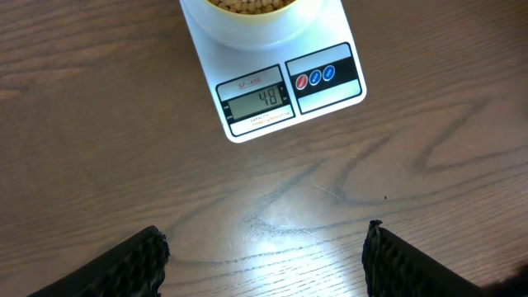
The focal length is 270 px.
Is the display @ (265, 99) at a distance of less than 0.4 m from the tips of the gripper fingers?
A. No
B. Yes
B
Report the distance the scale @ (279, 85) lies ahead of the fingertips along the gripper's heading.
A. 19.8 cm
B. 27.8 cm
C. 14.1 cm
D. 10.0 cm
A
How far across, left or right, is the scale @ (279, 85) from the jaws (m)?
0.013 m to the right
